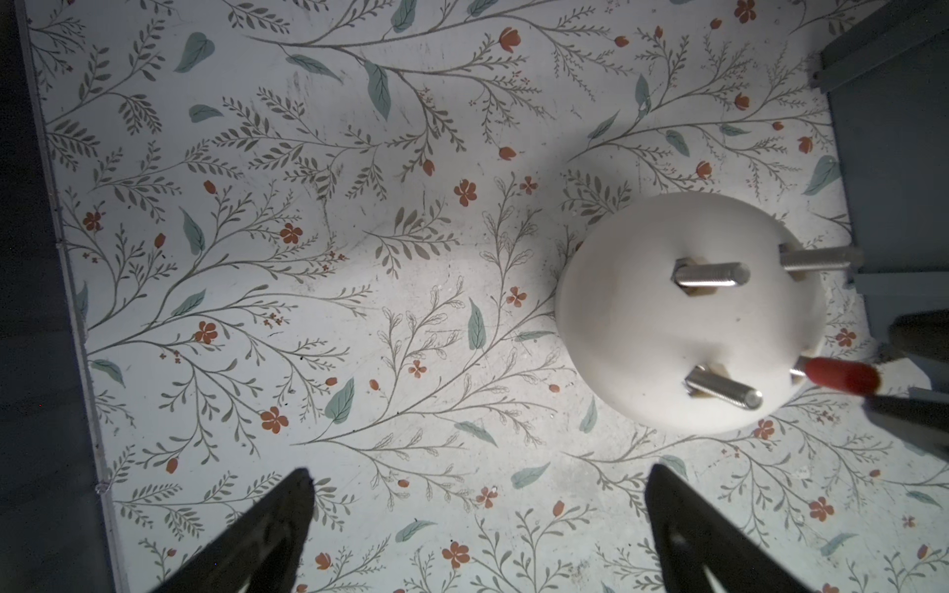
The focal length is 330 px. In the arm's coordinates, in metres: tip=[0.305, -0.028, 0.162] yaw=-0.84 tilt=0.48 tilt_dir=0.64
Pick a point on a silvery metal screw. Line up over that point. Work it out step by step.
Silvery metal screw: pixel (743, 396)
Going straight down, the gripper lands at: (465, 370)
Gap right in the picture ≈ 0.091 m
Gap up in the picture ≈ 0.018 m (measured in the arm's xy plane; from this camera angle, the point appears below the landing spot)
Picture right, in the arm's axes = (cos(yaw), sin(yaw)) = (cos(-0.84), sin(-0.84)) = (0.667, -0.745)
Picture up, in the arm's axes = (-sin(yaw), cos(yaw)) = (0.745, 0.667)
Move = gap right · picture right + gap up · picture up = 0.091 · (0.667, -0.745) + 0.018 · (0.745, 0.667) = (0.074, -0.056) m
Target = tip + move = (0.305, -0.028) + (0.074, -0.056) = (0.379, -0.084) m
Length of the move = √(0.074² + (-0.056)²) = 0.093 m
Lined up to begin with (within 0.02 m)? 0.093 ≥ 0.02, so no
